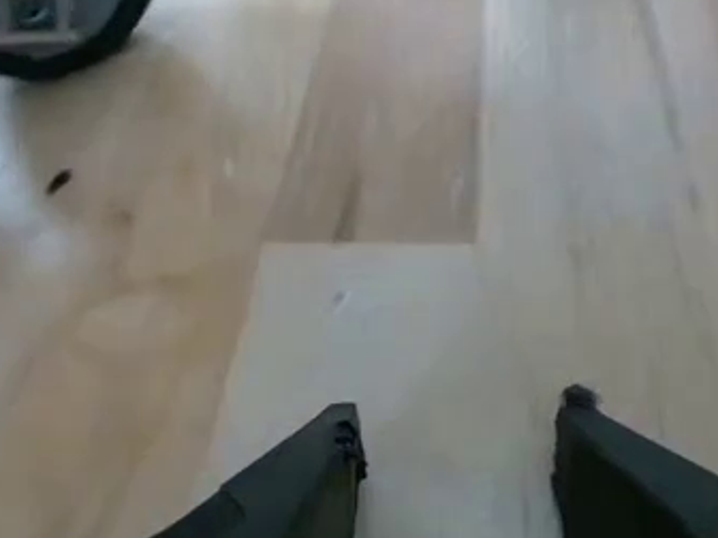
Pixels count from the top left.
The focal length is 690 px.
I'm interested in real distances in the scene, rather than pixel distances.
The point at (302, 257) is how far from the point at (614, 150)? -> 7.3cm
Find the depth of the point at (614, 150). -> 15.2cm
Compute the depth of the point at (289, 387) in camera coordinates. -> 12.2cm
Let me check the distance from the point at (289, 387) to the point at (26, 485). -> 4.5cm
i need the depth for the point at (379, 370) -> 12.2cm
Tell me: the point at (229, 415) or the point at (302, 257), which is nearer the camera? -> the point at (229, 415)
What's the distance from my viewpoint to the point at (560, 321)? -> 12.5cm
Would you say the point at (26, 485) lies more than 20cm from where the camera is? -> no
